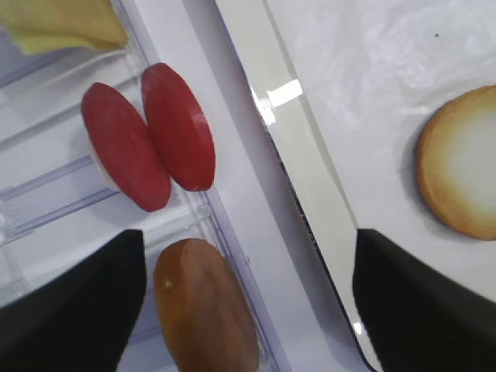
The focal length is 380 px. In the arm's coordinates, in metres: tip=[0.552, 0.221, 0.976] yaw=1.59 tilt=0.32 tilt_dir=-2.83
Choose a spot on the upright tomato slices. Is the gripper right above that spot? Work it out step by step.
Upright tomato slices: at (151, 139)
Where the gripper would land: (269, 192)
Error right in the picture ≈ -0.080 m
Error up in the picture ≈ 0.040 m
Picture right, in the arm's axes = (cos(yaw), sin(yaw)) = (cos(1.59), sin(1.59)) = (-0.019, 1.000)
Picture up, in the arm's axes = (-sin(yaw), cos(yaw)) = (-1.000, -0.019)
Move = error right × picture right + error up × picture up = -0.080 × (-0.019, 1.000) + 0.040 × (-1.000, -0.019) = (-0.038, -0.081) m
Target = tip + move = (0.552, 0.221) + (-0.038, -0.081) = (0.514, 0.140) m
Distance to move = √((-0.038)² + (-0.081)²) = 0.089 m
Lined up (within 0.02 m)? 0.089 ≥ 0.02, so no
